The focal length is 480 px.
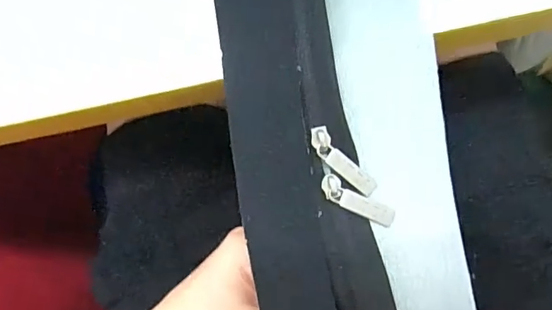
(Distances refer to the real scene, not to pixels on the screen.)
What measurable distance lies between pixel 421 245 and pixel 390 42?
0.106 meters

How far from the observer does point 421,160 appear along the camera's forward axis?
0.253 m

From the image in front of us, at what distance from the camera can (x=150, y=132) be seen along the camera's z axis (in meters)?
0.431

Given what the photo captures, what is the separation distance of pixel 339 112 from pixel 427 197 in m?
0.066

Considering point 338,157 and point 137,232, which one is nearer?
point 338,157

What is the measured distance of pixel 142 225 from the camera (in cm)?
43.7

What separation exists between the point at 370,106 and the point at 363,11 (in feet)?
0.156

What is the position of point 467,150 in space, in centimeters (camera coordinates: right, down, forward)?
(19.1, -0.5, 48.0)

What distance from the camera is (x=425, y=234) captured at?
0.254 m

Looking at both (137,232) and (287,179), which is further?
(137,232)

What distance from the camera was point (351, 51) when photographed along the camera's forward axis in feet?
0.790

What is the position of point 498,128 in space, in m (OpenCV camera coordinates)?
(0.217, -0.026, 0.473)

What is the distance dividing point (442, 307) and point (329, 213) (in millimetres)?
76

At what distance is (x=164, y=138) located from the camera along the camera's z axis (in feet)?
1.419

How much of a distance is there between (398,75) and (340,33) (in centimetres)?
3.7

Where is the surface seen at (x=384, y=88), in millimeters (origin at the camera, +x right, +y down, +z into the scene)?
(55, -34, 246)

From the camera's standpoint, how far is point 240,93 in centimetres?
24.3

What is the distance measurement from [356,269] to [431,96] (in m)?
0.096

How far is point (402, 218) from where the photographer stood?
0.832 ft

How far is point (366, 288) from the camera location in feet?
0.796

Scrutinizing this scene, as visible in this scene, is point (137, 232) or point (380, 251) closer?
point (380, 251)
